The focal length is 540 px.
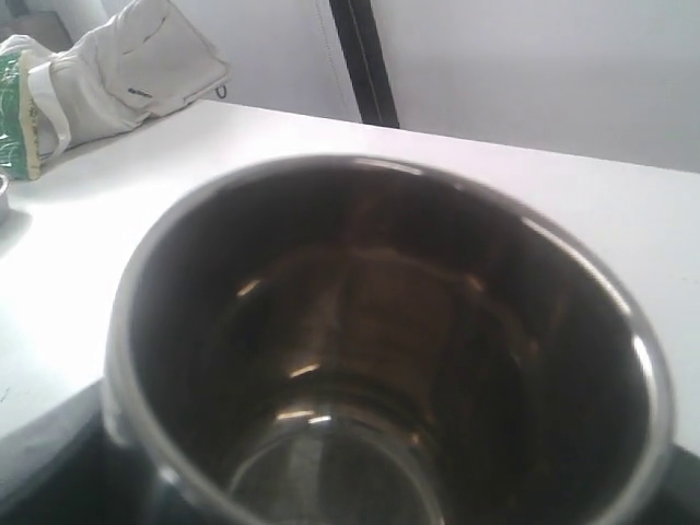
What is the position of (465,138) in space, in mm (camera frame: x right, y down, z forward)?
(252, -218, 1166)

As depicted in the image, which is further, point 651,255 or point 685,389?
point 651,255

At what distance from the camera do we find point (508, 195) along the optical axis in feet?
1.486

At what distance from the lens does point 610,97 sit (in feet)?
2.980

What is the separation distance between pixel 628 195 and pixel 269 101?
1.153 m

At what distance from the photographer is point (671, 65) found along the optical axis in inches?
32.13

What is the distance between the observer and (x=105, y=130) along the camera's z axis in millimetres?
934

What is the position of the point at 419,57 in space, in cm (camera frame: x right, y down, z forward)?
(14.8, -38.1, 113.4)

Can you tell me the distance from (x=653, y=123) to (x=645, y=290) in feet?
2.205

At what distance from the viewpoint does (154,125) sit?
0.945m

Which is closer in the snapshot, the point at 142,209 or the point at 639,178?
the point at 639,178

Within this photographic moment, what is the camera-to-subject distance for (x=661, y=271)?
1.105ft

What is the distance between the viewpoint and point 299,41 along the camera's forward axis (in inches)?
48.30

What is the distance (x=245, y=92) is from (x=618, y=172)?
1198mm

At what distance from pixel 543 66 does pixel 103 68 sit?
75.5 centimetres

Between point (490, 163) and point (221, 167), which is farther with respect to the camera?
point (221, 167)

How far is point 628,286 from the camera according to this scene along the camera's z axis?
333 mm

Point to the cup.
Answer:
(383,329)
